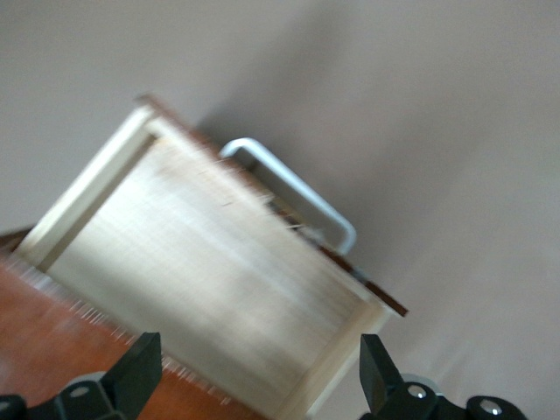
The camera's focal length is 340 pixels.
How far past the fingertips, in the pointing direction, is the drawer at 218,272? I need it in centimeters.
20

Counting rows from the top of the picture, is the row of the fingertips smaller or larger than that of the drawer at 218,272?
Larger.

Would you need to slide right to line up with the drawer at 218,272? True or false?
False.

